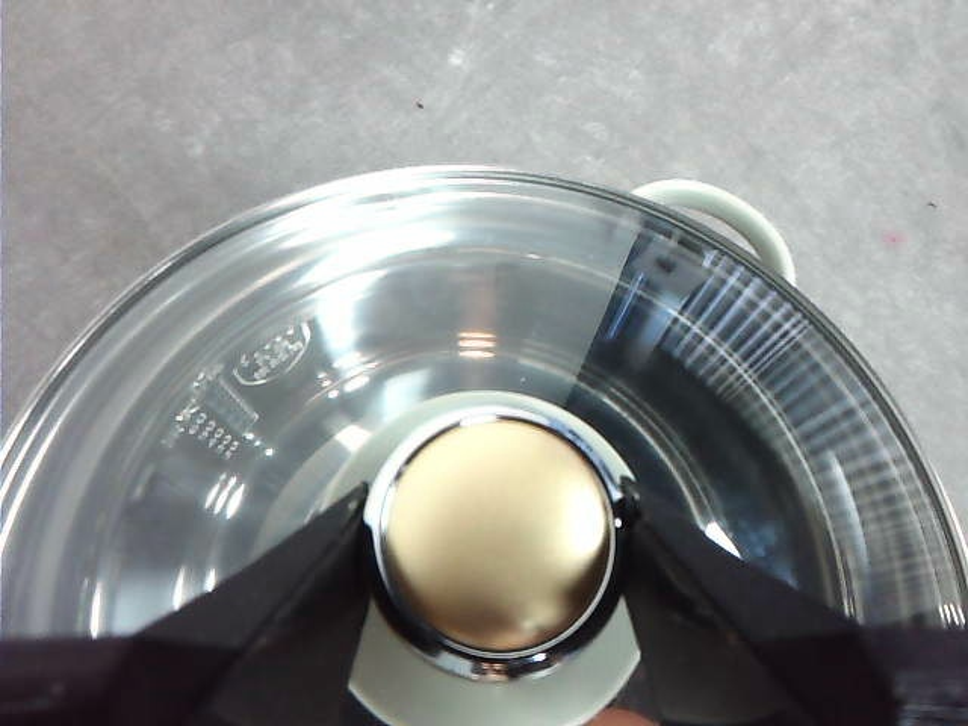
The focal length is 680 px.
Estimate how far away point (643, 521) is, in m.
0.11
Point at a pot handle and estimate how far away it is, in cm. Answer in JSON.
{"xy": [726, 212], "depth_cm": 24.3}
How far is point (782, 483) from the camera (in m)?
0.21
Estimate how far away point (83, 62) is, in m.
0.39
